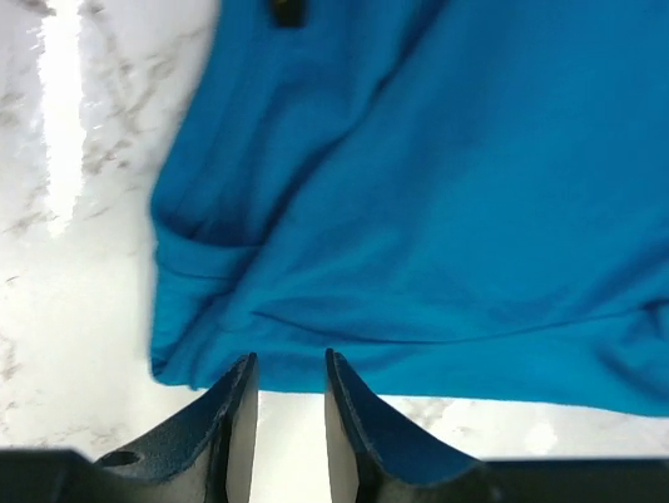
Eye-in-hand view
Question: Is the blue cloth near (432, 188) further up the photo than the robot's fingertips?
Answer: Yes.

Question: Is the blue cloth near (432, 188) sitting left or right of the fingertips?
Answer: Right.

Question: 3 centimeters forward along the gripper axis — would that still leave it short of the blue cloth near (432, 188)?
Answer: Yes.

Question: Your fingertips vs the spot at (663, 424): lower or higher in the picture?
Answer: Higher.

